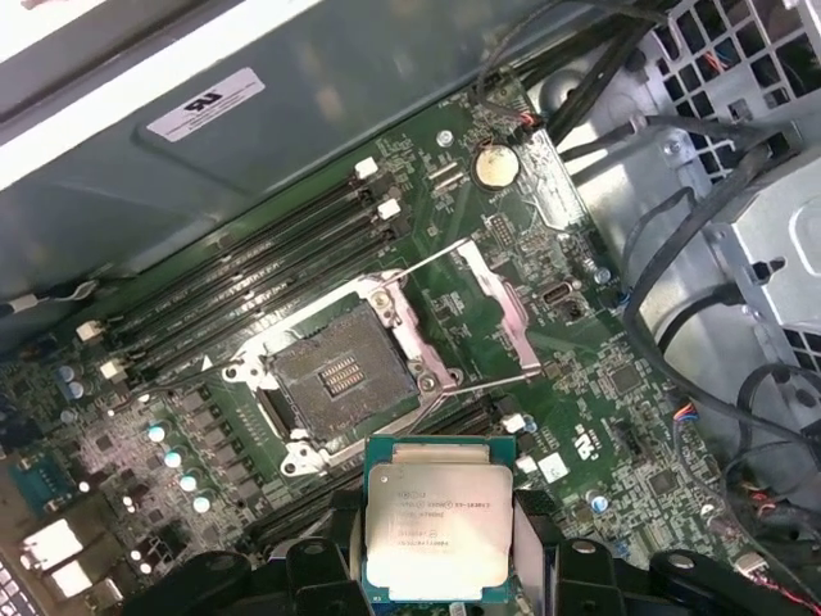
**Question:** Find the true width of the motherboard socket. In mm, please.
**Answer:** 58 millimeters, roughly.

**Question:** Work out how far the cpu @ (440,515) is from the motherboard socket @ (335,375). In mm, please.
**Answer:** Close to 120 millimeters.

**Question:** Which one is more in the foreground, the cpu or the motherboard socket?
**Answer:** The closer one is the cpu.

